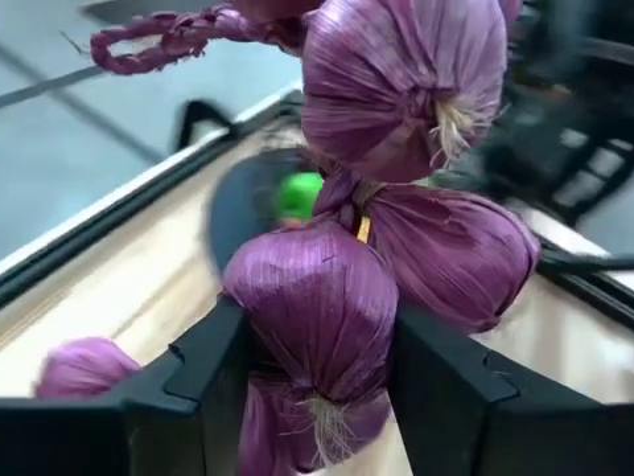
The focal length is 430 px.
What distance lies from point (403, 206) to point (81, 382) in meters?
0.095

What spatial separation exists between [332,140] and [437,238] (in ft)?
0.119

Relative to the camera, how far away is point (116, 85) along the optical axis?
2.029m

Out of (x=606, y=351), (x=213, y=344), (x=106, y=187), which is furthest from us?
(x=106, y=187)

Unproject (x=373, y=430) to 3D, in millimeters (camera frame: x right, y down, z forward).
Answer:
(14, 47, 106)

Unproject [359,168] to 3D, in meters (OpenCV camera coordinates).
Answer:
(0.010, -0.017, 0.106)

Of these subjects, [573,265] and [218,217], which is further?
[573,265]

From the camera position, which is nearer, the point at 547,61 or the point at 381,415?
the point at 381,415

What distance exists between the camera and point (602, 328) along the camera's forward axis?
0.651 m

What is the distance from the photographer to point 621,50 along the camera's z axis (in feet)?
0.980

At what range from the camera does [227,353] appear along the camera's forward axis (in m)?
0.072

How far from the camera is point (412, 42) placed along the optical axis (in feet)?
0.312

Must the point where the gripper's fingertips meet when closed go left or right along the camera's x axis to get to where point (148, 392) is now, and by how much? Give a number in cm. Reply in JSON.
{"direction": "left", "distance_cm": 2.5}

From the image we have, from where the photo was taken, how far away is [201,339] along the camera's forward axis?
7.6 cm

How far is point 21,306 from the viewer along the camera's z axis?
35.8cm

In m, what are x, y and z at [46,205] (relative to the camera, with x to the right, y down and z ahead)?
(-0.958, -0.115, 1.436)

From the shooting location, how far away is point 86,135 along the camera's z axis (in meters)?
1.731

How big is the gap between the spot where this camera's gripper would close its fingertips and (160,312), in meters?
0.346

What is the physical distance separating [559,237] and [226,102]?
74.52 inches

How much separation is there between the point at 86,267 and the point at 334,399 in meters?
0.399

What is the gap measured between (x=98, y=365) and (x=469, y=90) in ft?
0.377

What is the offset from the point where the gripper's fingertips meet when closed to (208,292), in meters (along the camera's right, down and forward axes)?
(-0.118, 0.039, 0.339)

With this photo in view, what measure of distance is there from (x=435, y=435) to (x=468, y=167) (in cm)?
65.3

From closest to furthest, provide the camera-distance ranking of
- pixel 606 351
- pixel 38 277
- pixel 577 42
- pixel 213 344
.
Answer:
pixel 213 344
pixel 577 42
pixel 38 277
pixel 606 351

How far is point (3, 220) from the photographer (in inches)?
52.75

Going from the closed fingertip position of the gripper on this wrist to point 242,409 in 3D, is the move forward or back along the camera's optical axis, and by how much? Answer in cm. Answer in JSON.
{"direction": "back", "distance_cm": 2.4}
